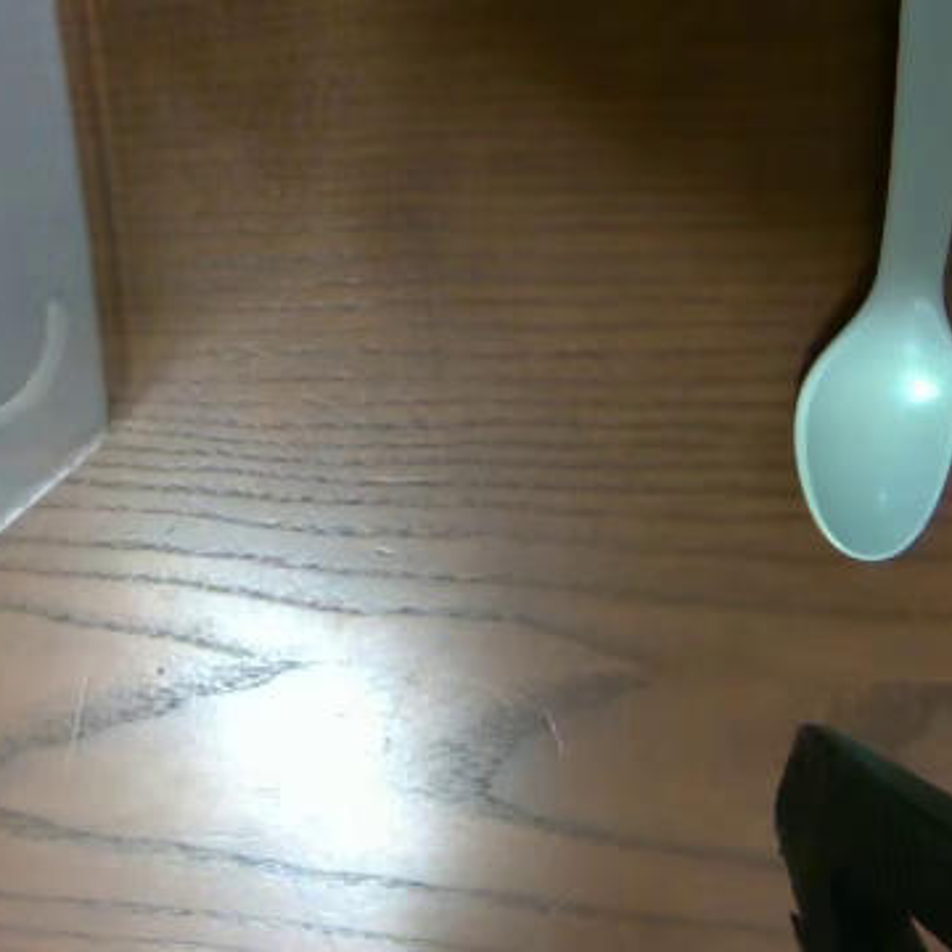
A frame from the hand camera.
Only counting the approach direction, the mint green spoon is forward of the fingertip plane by 0.097 m.
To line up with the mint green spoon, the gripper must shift right.
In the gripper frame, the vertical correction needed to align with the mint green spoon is 0.008 m up.
